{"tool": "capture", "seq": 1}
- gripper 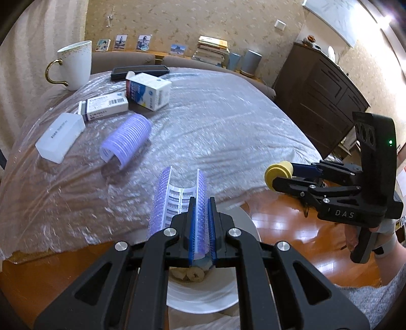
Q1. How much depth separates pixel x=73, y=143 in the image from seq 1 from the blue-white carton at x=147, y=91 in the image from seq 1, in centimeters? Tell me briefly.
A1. About 5.8 centimetres.

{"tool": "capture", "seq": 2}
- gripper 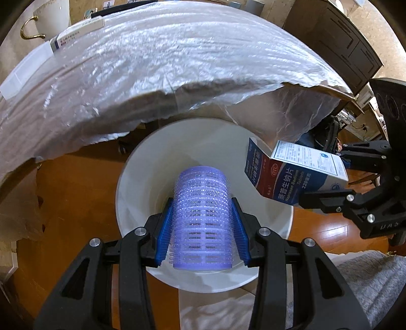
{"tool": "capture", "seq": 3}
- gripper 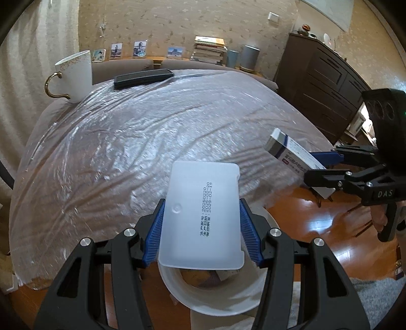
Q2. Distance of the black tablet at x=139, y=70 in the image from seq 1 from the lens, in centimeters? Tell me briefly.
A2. Looks like 31.4 centimetres.

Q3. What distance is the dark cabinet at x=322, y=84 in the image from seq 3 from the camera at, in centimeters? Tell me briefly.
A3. Around 74.7 centimetres.

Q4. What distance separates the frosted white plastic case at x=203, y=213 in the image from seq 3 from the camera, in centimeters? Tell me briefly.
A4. 10.4 centimetres, roughly.

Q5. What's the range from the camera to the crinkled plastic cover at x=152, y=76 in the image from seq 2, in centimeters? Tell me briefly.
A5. 7.6 centimetres, roughly.

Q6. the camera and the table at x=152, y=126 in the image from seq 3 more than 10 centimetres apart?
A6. Yes.

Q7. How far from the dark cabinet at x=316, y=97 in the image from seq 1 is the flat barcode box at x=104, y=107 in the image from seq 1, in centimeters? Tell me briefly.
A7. Best guess: 123.8 centimetres.

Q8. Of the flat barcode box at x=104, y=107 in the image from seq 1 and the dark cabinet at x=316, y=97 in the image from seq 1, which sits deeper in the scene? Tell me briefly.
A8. The more distant is the dark cabinet.

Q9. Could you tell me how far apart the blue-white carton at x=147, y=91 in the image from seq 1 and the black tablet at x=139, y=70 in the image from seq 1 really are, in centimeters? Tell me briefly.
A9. Approximately 16.5 centimetres.

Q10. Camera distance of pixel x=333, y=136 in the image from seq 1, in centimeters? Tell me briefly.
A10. It's roughly 103.0 centimetres from the lens.

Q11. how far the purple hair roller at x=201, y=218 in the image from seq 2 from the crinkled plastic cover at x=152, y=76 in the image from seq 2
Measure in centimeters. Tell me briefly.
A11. Straight line: 9.0 centimetres.

